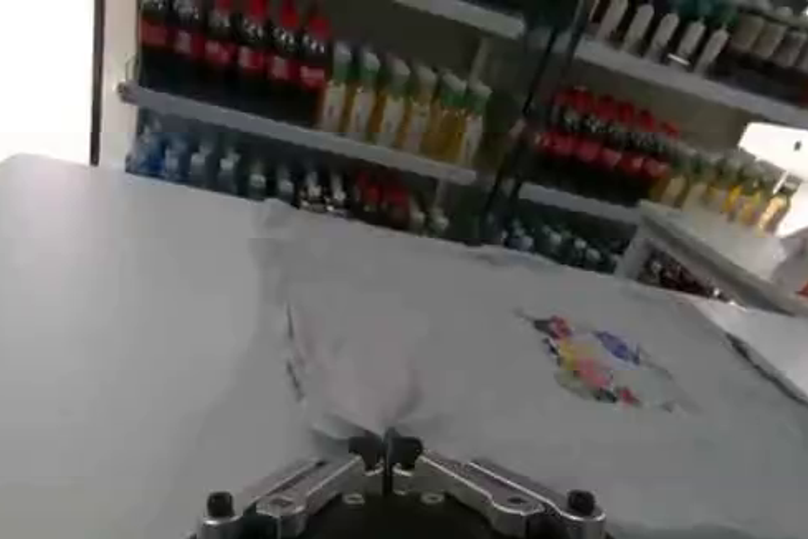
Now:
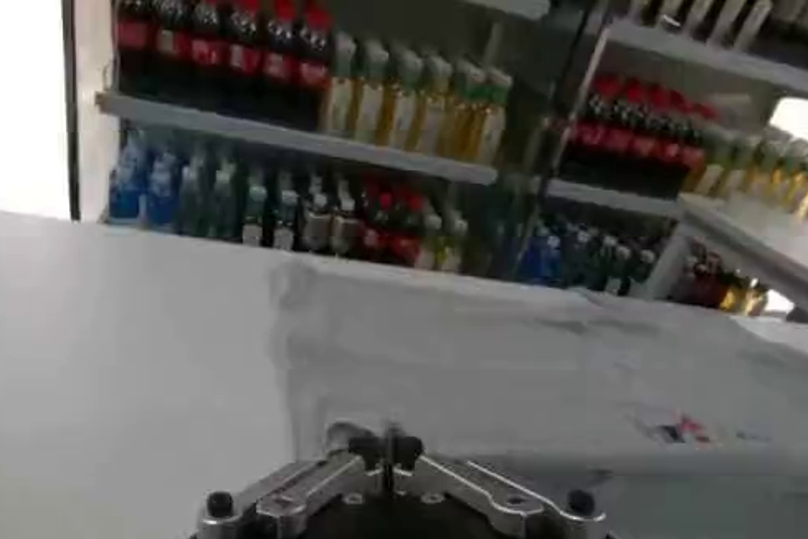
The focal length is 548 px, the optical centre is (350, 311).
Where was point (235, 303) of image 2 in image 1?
[221, 232]
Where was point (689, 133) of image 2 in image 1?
[654, 148]
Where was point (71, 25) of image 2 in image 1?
[101, 23]
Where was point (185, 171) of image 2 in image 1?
[194, 157]
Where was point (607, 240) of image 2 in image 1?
[577, 242]
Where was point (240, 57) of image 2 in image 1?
[247, 58]
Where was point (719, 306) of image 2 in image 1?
hidden
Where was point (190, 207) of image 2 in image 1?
hidden
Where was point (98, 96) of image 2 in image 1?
[120, 87]
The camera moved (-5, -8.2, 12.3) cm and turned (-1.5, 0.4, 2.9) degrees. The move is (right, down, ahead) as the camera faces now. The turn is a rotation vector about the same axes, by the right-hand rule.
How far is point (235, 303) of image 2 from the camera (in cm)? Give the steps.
In image 1: (221, 232)
Lens distortion: small
Without the rotation = (221, 232) rotated by (1.5, -0.4, -2.9) degrees = (212, 224)
Shift in y = 224 - 303 = -79 px
Pixels from centre = 224 - 311 = -87 px
Depth = (focal length × move down - pixels from centre × move ahead) / shift = (548 × (-8.2) - (-87) × 12.3) / (-79) = (-4493.6 - (-1070.1)) / (-79) = -3423.5 / (-79) = 43.3 cm
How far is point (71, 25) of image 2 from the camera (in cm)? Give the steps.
In image 1: (101, 23)
Lens distortion: small
Without the rotation = (101, 23) rotated by (1.5, -0.4, -2.9) degrees = (78, 17)
Shift in y = 17 - 25 = -8 px, too small to triangulate
Depth ≈ 95.3 cm
